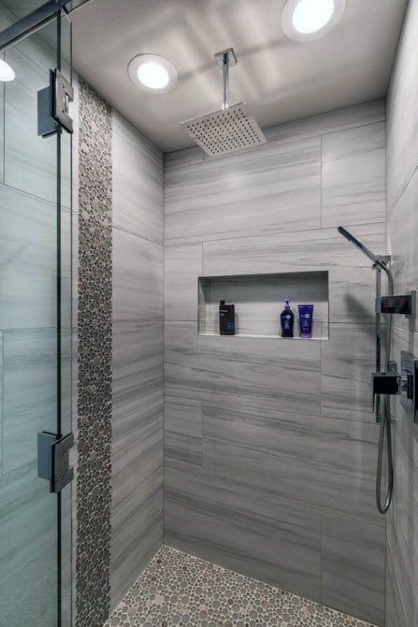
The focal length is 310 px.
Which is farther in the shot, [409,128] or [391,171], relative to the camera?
[391,171]

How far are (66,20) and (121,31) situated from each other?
0.32m

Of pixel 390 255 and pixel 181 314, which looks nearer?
pixel 390 255

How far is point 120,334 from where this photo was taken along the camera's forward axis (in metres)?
1.45

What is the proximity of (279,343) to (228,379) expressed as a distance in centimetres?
33

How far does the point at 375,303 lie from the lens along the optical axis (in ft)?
4.30

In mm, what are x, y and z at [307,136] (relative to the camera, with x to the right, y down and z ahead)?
(468, -838, 1467)

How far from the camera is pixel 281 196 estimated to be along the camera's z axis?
4.97ft

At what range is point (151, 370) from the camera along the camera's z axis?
168 centimetres

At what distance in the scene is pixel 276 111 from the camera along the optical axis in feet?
4.71

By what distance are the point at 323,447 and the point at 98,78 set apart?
6.03 feet

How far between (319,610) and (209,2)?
7.80ft

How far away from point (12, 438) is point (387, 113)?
5.86ft

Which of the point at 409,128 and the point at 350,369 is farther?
the point at 350,369

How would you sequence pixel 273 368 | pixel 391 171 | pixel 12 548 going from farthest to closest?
pixel 273 368, pixel 391 171, pixel 12 548

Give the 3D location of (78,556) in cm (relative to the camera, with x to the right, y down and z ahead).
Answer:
(-51, 95, 123)

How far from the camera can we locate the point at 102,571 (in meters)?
1.34

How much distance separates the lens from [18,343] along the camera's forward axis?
88 cm

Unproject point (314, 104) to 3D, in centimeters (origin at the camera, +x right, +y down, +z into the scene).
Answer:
(47, -93, 138)

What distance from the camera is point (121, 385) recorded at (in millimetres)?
1456

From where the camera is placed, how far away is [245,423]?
1585mm

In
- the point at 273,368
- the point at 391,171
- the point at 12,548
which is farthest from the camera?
the point at 273,368

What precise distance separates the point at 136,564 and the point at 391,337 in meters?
1.63
